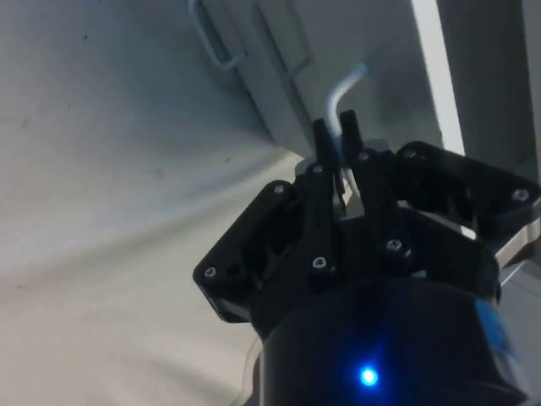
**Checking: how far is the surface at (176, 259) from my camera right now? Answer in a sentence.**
The surface at (176, 259) sits about 57.5 cm away.

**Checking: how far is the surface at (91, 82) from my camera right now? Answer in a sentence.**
The surface at (91, 82) sits about 45.1 cm away.

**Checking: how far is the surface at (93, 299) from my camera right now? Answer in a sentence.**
The surface at (93, 299) sits about 53.5 cm away.

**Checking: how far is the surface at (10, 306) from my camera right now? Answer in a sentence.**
The surface at (10, 306) sits about 48.9 cm away.

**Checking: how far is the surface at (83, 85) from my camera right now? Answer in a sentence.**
The surface at (83, 85) sits about 44.8 cm away.

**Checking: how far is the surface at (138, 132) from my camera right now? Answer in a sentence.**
The surface at (138, 132) sits about 49.2 cm away.

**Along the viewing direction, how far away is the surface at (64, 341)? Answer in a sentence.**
Its depth is about 53.5 cm.

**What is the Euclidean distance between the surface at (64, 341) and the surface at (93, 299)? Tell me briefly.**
Just about 5.2 cm.

